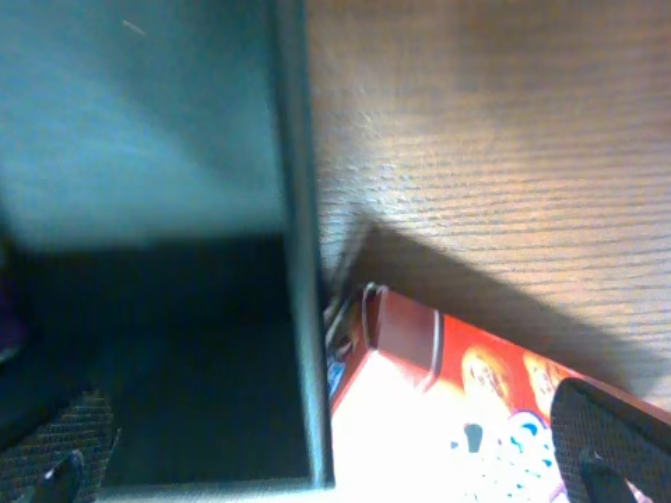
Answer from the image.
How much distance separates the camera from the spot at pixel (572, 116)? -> About 6.0 inches from the camera.
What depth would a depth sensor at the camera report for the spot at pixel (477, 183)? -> 6.3 inches, roughly.
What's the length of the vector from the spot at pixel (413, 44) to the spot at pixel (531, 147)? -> ~2.1 inches
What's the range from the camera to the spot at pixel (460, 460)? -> Roughly 5.9 inches from the viewpoint.
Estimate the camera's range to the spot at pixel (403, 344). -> It's about 5.5 inches away.
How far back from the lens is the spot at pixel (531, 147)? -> About 6.2 inches.
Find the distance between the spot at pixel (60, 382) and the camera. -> Maybe 5.8 inches.
